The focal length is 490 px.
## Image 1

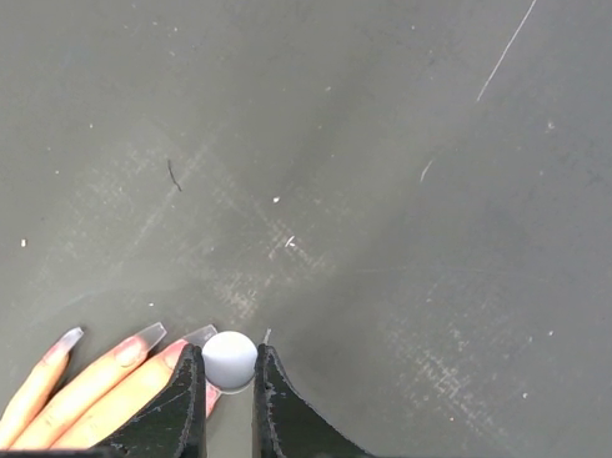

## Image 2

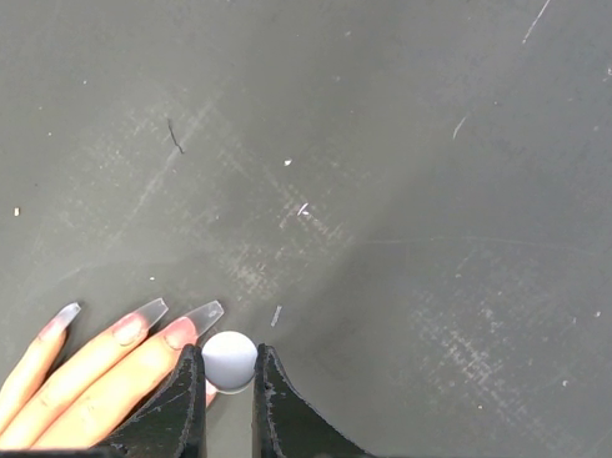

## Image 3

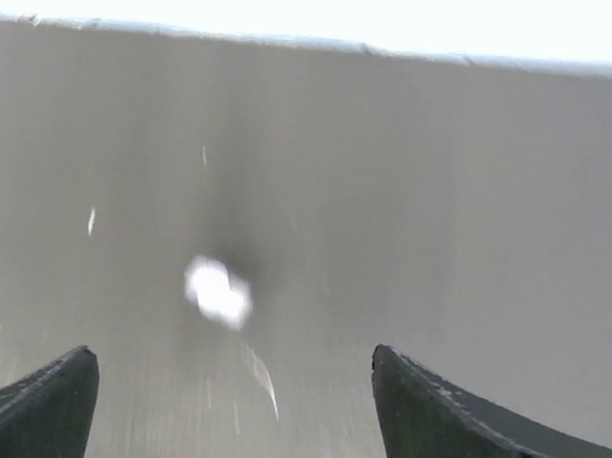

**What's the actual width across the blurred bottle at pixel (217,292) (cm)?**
2.9 cm

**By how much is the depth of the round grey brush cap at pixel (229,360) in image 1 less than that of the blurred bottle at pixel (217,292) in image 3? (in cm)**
15.3 cm

